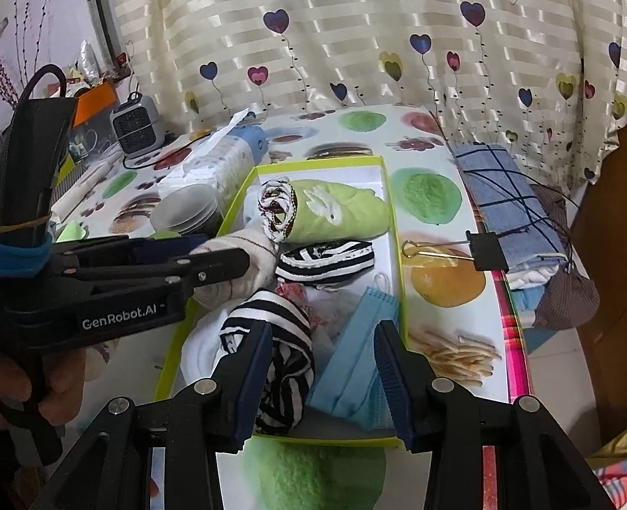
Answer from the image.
the blue face mask at (356, 365) vs the table at (444, 330) nearer: The blue face mask.
the folded blue checked cloth at (502, 199) distance to camera: 536 millimeters.
depth at the black binder clip at (487, 251): 237 millimeters.
camera depth of the spot at pixel (542, 359): 720 millimeters.
the spot at pixel (383, 425) range from camera: 137 millimeters.
